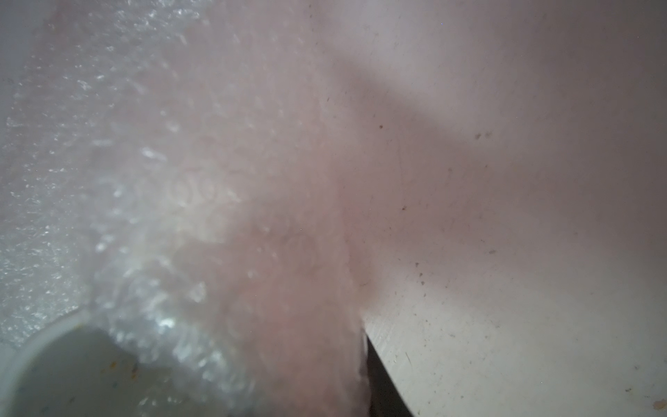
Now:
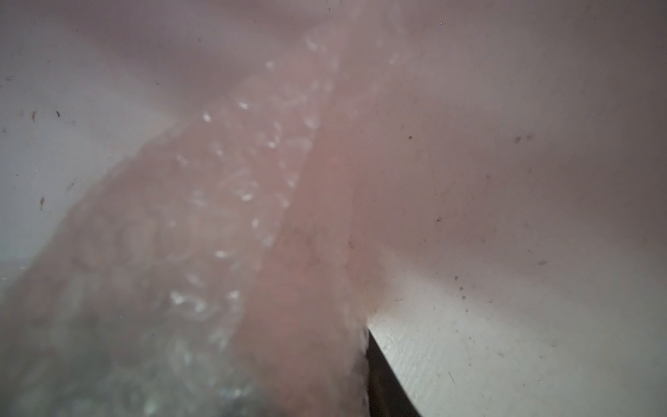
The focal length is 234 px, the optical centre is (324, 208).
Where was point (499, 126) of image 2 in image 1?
[462, 122]
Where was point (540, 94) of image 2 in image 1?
[500, 95]
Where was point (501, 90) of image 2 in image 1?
[466, 88]
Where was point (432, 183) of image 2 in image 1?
[399, 172]
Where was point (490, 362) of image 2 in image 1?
[442, 343]
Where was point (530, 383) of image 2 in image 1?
[476, 360]
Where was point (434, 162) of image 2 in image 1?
[402, 153]
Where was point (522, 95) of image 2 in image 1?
[484, 94]
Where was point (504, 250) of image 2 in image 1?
[460, 239]
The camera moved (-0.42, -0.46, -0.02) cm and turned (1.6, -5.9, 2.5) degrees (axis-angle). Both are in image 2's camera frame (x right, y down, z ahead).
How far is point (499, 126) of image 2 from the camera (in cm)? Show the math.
Match in image 1: (462, 122)
Lens distortion: small
With the camera's turn undone = (462, 122) rotated by (-1.6, 5.9, -2.5) degrees = (491, 117)
Shift in y = 117 - 126 = -9 px, too small to triangulate
Depth by eye ≈ 12.5 cm
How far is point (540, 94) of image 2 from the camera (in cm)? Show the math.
Match in image 1: (500, 95)
Lens distortion: small, but non-square pixels can throw off triangulation
Depth by eye ≈ 12.1 cm
